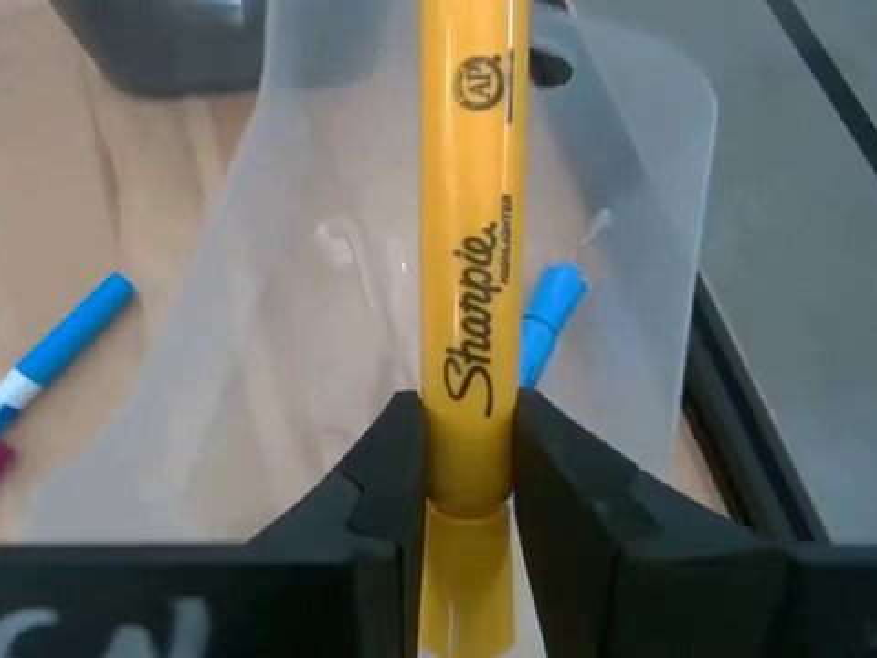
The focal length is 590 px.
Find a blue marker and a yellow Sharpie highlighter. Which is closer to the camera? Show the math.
Blue marker: pixel (55, 353), depth ≈ 20.8 cm
Yellow Sharpie highlighter: pixel (472, 119), depth ≈ 9.1 cm
Depths: 9.1 < 20.8
Answer: yellow Sharpie highlighter
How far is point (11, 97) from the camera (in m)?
0.247
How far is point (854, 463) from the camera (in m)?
1.150
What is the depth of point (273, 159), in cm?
25.1
